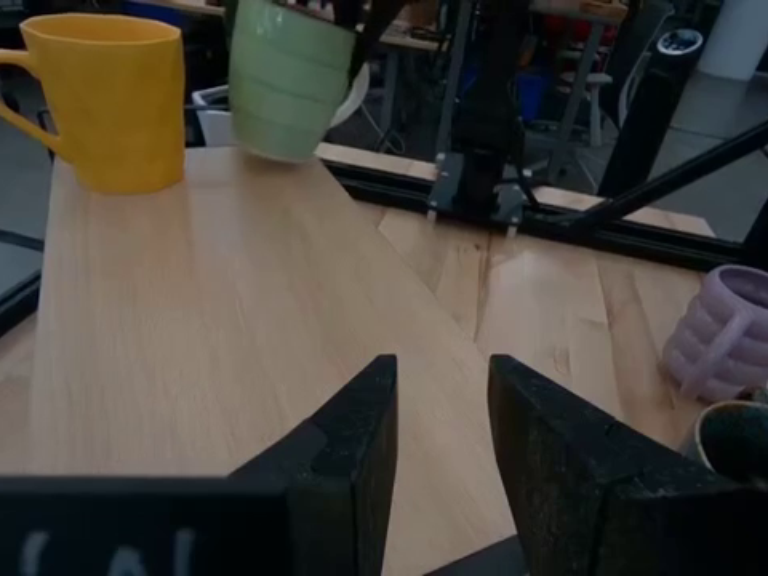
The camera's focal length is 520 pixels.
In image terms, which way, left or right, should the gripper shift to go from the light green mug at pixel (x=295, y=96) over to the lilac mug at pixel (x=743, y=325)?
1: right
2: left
1
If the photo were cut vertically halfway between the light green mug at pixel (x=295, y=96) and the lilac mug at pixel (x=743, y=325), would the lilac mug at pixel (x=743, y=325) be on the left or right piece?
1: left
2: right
2
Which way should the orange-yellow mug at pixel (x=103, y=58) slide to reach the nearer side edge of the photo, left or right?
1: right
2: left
2
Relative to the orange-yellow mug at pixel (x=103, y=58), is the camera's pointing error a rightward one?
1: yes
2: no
1
